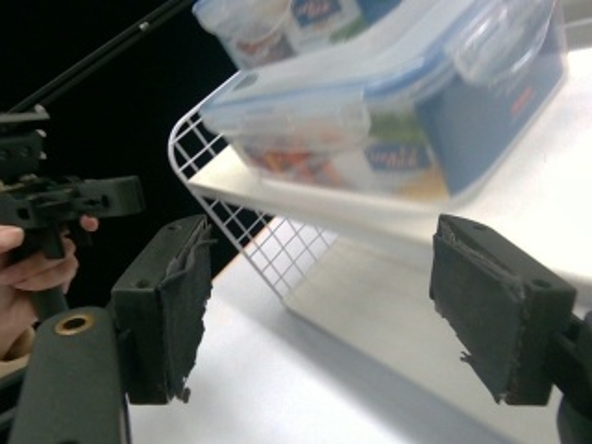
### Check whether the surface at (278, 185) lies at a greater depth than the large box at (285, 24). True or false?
true

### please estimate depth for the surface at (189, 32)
approximately 44.5 in

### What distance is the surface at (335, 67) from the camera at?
approximately 6.7 in

